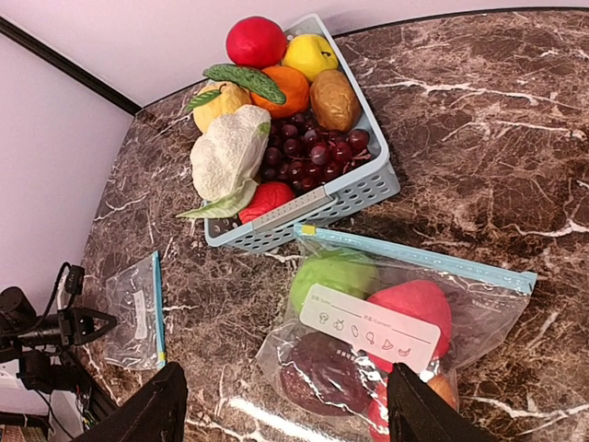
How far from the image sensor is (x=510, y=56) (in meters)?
0.28

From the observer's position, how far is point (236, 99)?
359 millimetres

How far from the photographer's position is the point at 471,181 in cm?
27.8

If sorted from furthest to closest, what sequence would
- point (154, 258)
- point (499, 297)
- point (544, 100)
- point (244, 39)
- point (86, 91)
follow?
point (86, 91)
point (154, 258)
point (244, 39)
point (544, 100)
point (499, 297)

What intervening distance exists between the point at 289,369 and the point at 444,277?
0.15m

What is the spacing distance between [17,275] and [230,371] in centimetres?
68.1

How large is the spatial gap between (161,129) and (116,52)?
0.25m

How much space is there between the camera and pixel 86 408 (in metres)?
0.50

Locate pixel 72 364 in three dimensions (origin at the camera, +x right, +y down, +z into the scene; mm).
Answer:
(-516, 344, 588)

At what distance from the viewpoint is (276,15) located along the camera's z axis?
48.3 centimetres

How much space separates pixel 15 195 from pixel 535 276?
98.9 cm

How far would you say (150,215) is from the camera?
581mm

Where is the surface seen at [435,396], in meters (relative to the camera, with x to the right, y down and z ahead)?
(0.040, 0.047, 0.069)

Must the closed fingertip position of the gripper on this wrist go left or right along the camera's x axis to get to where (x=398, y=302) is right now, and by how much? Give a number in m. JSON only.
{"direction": "right", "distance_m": 0.081}

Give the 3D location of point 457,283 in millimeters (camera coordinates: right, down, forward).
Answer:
(146, 52, 237)

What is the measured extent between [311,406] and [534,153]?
32.0 cm

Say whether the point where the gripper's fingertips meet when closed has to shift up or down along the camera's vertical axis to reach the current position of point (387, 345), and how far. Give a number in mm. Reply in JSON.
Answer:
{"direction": "down", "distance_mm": 36}

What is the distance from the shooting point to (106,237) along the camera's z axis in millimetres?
679

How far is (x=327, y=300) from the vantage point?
24.3 cm

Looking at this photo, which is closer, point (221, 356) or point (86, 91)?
point (221, 356)

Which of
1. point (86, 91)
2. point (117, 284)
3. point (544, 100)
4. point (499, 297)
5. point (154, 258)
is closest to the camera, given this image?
point (499, 297)

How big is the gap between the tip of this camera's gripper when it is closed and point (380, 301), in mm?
147

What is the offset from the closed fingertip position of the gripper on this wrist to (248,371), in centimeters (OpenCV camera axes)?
(-4.5, 12.6, 25.1)

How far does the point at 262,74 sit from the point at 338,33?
259mm

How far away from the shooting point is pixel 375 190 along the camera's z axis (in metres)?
0.30

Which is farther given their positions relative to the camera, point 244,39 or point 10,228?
point 10,228

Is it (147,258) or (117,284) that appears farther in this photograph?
(117,284)
